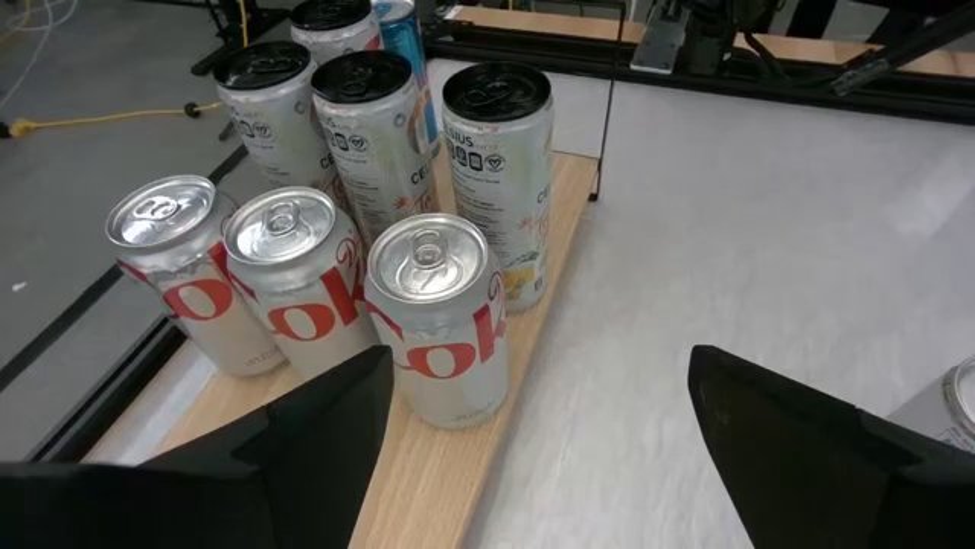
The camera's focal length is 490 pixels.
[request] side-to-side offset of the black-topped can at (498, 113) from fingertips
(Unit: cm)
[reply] left by 0.7 centimeters
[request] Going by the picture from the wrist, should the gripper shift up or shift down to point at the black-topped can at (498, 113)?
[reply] up
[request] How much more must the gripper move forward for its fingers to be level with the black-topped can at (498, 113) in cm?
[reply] 15.0 centimeters
